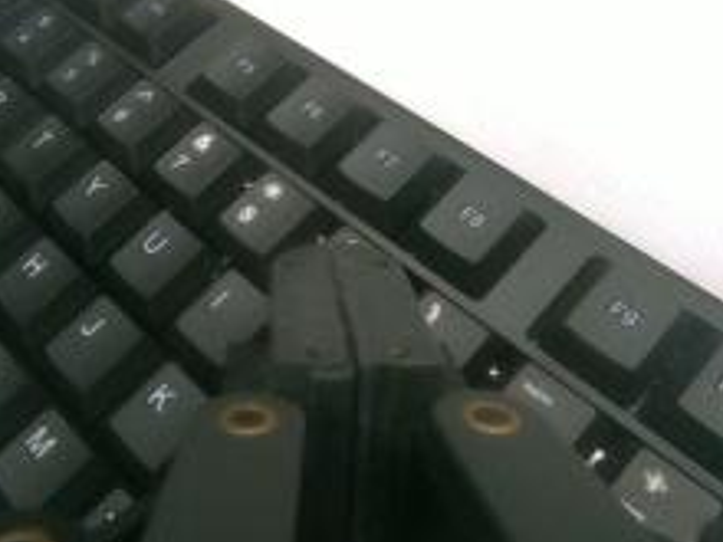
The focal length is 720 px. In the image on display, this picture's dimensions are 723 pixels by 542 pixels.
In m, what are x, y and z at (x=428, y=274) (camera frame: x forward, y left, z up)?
(0.124, -0.011, 0.000)

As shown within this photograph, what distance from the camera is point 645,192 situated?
15.4 centimetres

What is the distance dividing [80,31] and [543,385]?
0.404 feet

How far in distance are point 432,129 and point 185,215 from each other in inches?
1.94

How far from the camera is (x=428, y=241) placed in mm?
124

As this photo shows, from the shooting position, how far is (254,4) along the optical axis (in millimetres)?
186

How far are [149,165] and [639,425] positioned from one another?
0.097 m

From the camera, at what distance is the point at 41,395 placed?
0.379 ft

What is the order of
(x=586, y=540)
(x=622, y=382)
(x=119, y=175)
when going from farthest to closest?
(x=119, y=175)
(x=622, y=382)
(x=586, y=540)

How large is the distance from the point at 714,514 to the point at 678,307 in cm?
3.0

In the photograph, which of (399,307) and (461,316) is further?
(461,316)

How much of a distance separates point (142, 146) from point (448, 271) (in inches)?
2.54

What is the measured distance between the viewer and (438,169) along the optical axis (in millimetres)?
132

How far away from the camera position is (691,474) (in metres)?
0.107

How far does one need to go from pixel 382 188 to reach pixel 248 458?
0.074m

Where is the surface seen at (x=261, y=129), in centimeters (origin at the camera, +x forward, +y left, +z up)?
(13.9, 2.0, 2.8)

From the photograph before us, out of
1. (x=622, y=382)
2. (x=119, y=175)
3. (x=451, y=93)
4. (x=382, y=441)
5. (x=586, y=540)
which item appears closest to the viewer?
(x=586, y=540)

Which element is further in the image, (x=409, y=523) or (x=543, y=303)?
(x=543, y=303)

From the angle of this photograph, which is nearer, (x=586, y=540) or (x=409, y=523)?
(x=586, y=540)

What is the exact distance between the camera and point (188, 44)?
6.06 inches

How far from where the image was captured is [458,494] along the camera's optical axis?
0.065 metres

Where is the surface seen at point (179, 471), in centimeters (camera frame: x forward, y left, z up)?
(6.0, 1.6, -1.7)

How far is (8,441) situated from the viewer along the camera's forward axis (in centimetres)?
11.2
